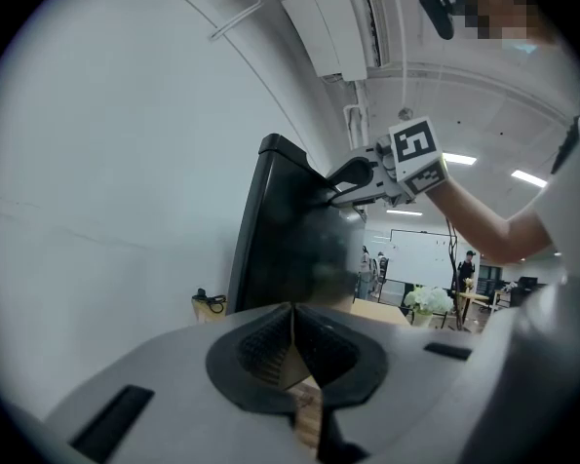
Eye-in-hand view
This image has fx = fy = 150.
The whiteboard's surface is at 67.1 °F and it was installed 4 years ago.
I want to know how far the point at (293, 240) is from the camera. Report lengths in millimetres. Answer: Estimated at 199 mm.
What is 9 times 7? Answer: Nine times seven is 63.
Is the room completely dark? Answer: No, it is lit.
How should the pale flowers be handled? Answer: Hold them gently from below so the petals aren't crushed.
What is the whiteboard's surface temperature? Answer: 67.1 °F
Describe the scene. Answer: A gripper camera looks out over an indoor room with pale walls, ceiling lights and a whiteboard in the background. A person's arm reaches toward a large dark panel, next to a white device with black-and-white square markers. Further back there are pale flowers, tables and some people.
